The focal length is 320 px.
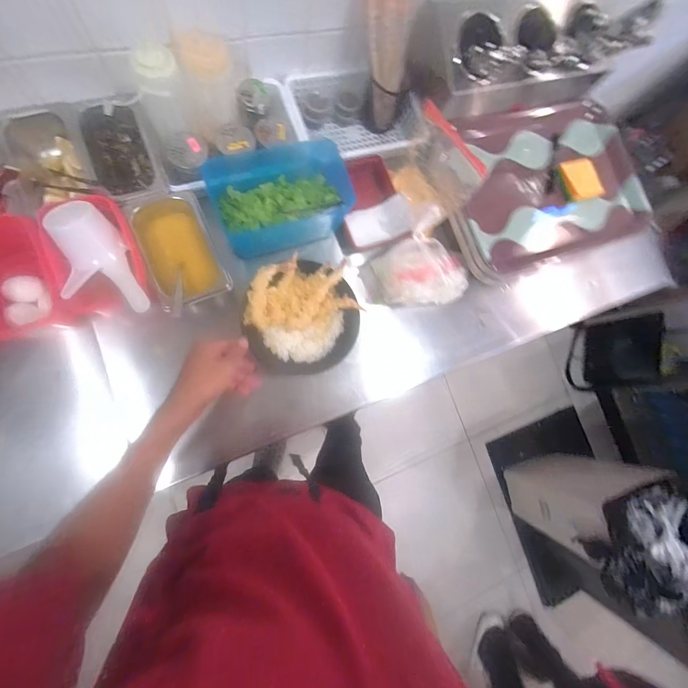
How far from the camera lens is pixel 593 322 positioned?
1.51m

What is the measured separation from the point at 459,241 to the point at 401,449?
103.1 centimetres

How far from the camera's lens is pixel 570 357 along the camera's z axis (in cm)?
155.9

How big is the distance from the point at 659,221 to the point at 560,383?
2.479ft

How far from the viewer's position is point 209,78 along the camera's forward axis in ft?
1.49

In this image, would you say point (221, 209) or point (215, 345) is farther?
point (221, 209)

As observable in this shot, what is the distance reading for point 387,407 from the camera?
1.41m

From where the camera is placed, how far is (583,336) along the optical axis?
1.53 m

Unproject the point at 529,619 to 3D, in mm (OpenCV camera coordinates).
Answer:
(732, 1087, 1272)

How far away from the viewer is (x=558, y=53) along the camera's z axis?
535mm

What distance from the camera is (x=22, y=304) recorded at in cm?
45.5

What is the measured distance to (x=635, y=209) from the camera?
0.69 meters

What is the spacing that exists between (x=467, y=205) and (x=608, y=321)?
1344 millimetres

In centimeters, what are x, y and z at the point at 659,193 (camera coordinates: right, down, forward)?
(120.9, -57.9, 123.7)

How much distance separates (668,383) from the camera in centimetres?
129.0

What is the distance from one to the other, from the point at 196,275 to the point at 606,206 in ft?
2.68

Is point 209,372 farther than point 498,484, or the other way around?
point 498,484

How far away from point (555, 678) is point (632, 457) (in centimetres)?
90.6

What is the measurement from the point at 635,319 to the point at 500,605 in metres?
1.33

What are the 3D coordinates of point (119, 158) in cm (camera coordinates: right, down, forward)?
(-37.5, -31.0, 54.0)

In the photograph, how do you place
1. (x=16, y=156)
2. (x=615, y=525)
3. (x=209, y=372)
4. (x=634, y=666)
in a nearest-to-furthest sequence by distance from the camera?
(x=209, y=372) → (x=16, y=156) → (x=615, y=525) → (x=634, y=666)

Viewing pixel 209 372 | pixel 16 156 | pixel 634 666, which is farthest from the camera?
pixel 634 666

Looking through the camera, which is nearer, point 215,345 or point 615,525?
point 215,345
